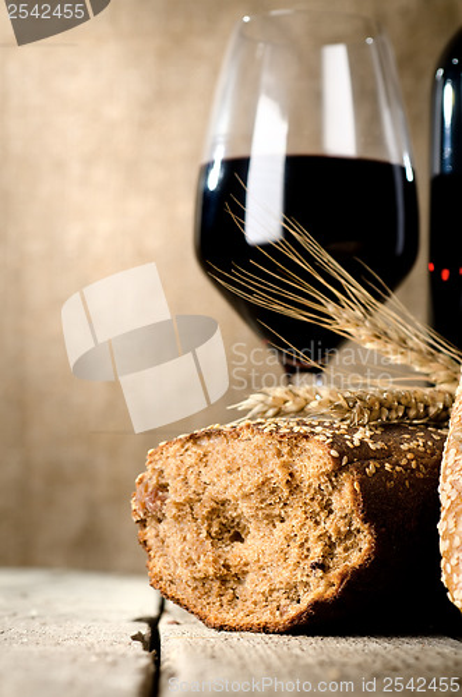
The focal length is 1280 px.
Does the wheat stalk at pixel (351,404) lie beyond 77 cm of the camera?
Nope.

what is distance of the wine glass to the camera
51.5 cm.

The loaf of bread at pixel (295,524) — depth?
44.7 cm.

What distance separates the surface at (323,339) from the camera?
53.1 cm.

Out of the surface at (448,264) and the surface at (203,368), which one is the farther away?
The surface at (203,368).

